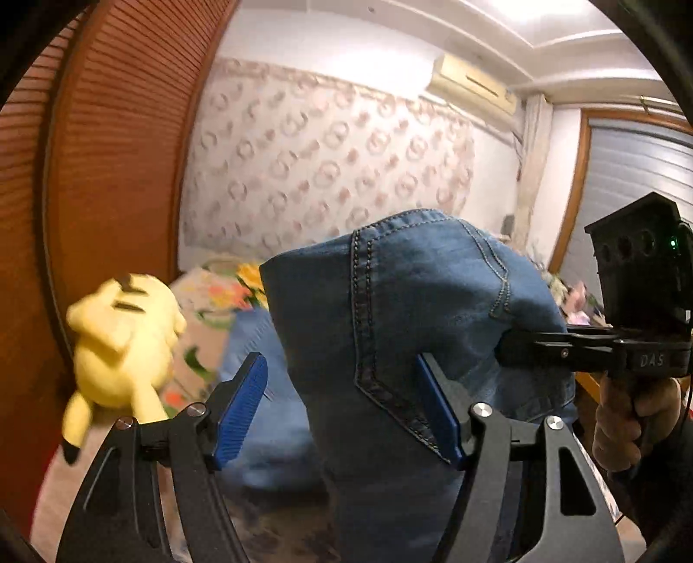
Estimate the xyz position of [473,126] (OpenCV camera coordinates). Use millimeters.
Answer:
(1171, -1463, 1801)

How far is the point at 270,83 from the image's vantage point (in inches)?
59.37

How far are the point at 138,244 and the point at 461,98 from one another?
235.5 centimetres

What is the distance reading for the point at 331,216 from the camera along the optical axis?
2012 millimetres

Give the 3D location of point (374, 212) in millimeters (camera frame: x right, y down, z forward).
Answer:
(273, -636, 2054)

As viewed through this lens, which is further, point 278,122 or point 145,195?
point 278,122

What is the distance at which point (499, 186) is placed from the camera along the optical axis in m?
2.070

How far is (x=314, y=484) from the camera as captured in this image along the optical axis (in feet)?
0.706

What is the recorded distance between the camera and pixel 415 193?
79.55 inches

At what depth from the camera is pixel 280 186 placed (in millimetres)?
1852

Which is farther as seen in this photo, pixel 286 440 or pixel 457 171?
pixel 457 171

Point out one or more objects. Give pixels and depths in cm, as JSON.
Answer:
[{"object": "yellow plush toy", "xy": [124, 342], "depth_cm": 36.6}, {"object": "wall-mounted air conditioner", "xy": [472, 87], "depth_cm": 146.3}]

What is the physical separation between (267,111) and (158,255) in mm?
1400

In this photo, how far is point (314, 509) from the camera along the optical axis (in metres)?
0.207

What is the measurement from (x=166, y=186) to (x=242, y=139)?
1100mm

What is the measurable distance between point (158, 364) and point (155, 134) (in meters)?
0.737

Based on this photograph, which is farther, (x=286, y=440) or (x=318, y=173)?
(x=318, y=173)

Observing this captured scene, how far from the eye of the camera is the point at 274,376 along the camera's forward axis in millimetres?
336
